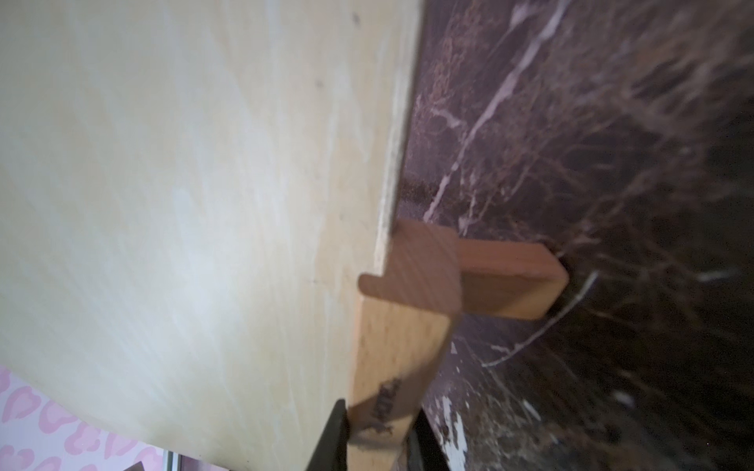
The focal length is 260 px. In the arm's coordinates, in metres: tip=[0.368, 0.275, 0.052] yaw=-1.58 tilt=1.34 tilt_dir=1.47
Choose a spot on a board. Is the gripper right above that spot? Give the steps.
Board: pixel (202, 128)
Spot straight below the gripper: (499, 365)
Gap right in the picture ≈ 0.001 m
Gap up in the picture ≈ 0.081 m
Picture right, in the arm's axes = (cos(yaw), sin(yaw)) = (cos(-1.58), sin(-1.58)) = (-0.009, -1.000)
Picture up, in the arm's axes = (-sin(yaw), cos(yaw)) = (1.000, -0.009)
Move = gap right × picture right + gap up × picture up = 0.001 × (-0.009, -1.000) + 0.081 × (1.000, -0.009) = (0.081, -0.002) m
Target = tip + move = (0.368, 0.275) + (0.081, -0.002) = (0.449, 0.273) m
Distance to move = √(0.081² + (-0.002)²) = 0.081 m
Lined up (within 0.02 m)? 0.081 ≥ 0.02, so no
